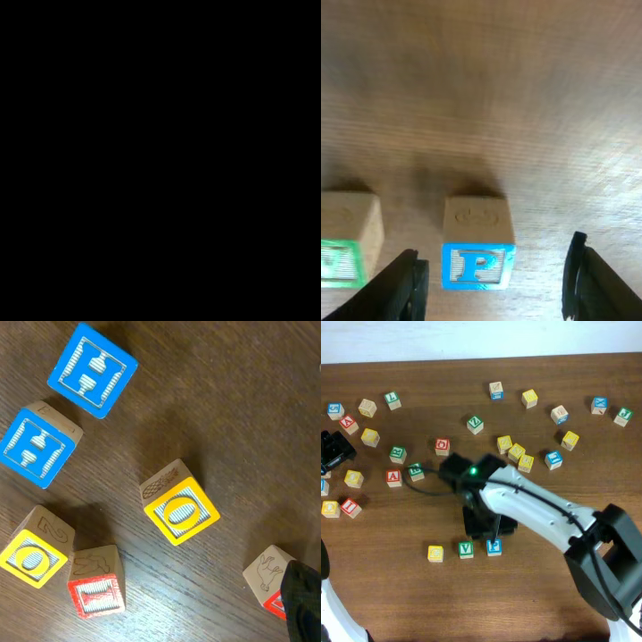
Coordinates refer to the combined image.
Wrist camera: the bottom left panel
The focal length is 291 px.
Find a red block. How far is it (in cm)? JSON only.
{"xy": [268, 583], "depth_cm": 17.9}
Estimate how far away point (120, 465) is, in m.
0.173
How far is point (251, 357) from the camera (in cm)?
15.1
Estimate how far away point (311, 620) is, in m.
0.074
